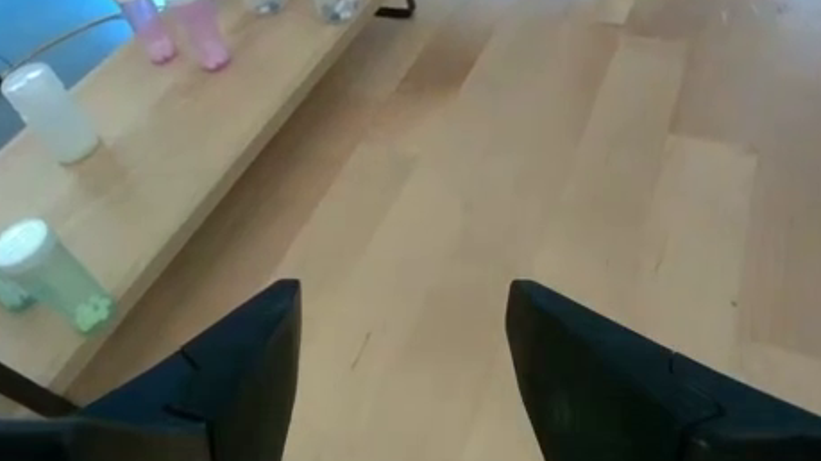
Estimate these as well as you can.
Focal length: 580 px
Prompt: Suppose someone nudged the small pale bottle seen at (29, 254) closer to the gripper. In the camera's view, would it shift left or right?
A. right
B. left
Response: A.

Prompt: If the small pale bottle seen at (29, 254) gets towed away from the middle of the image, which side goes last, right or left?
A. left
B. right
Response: B.

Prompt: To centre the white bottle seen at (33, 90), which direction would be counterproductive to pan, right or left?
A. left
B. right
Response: B.

